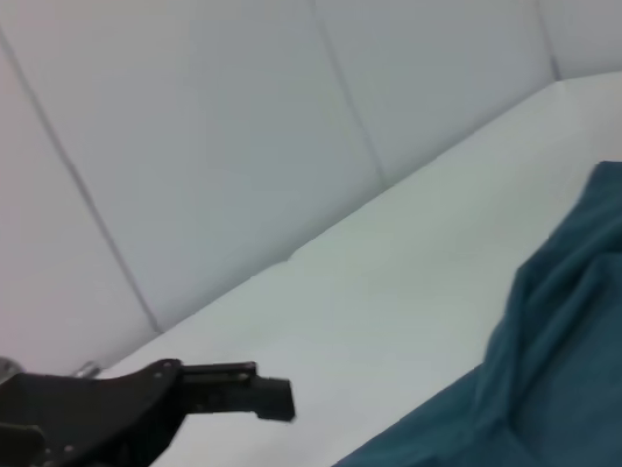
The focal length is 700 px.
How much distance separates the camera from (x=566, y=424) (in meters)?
0.416

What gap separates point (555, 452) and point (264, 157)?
62.1 centimetres

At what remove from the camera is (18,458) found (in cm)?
35.8

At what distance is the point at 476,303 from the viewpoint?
0.602 metres

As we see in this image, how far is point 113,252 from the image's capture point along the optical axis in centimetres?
85.0

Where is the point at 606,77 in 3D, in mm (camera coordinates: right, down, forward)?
(456, -241, 1083)

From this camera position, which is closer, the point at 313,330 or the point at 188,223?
the point at 313,330

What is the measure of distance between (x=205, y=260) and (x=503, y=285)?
429mm

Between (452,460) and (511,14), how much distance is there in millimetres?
901

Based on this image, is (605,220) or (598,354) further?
(605,220)

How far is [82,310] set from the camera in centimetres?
83.8

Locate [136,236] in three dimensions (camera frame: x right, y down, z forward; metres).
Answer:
(-0.210, 0.004, 0.863)

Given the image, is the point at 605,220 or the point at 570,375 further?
the point at 605,220

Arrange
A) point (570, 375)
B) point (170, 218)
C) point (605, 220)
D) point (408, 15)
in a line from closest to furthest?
point (570, 375)
point (605, 220)
point (170, 218)
point (408, 15)

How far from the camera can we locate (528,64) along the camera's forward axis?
1.169 metres

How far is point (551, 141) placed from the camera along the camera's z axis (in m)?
0.910

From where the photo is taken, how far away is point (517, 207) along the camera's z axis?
755 mm

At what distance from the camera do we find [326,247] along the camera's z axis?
2.979 ft

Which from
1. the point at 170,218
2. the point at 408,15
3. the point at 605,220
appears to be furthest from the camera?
the point at 408,15

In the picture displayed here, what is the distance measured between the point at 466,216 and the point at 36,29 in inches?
20.22

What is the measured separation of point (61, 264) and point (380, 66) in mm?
521

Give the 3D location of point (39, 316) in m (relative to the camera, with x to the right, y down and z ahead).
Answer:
(-0.306, 0.093, 0.813)

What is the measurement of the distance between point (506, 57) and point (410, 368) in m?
0.750
